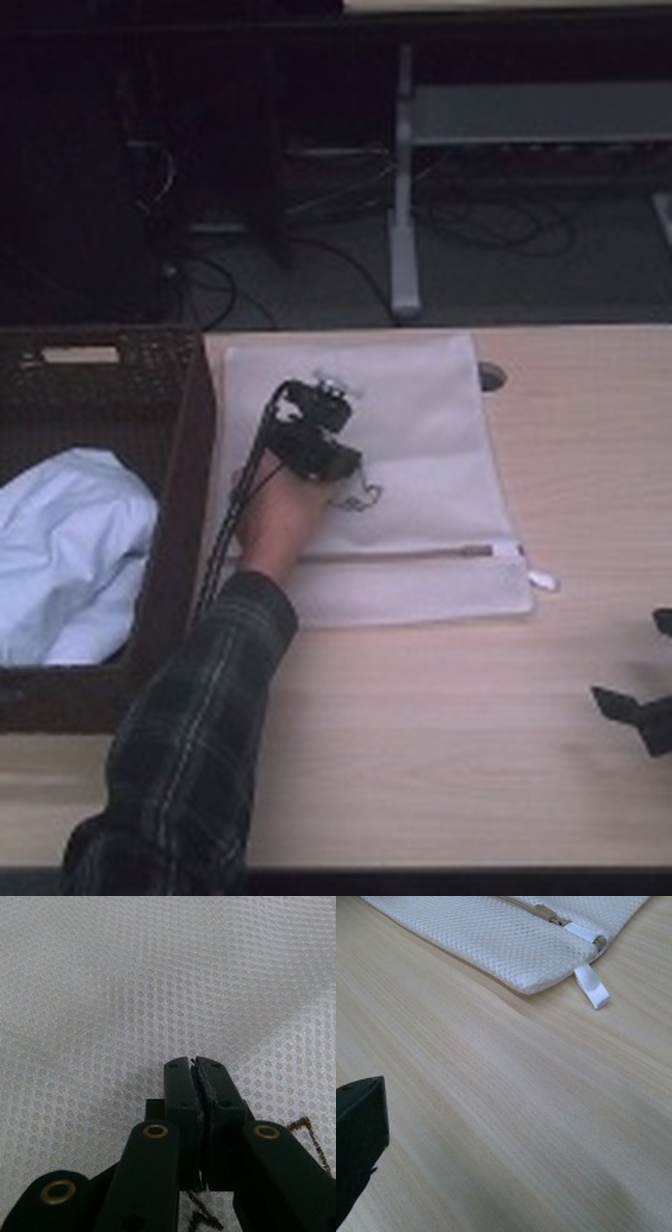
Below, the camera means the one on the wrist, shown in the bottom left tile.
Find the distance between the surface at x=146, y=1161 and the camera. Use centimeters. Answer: About 6.2 centimeters
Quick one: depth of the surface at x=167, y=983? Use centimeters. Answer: About 15.8 centimeters
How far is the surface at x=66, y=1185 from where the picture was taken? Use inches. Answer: About 2.3 inches
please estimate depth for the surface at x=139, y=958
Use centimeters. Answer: About 16.3 centimeters
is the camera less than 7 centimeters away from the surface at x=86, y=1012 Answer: No
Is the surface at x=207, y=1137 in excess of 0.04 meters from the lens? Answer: Yes
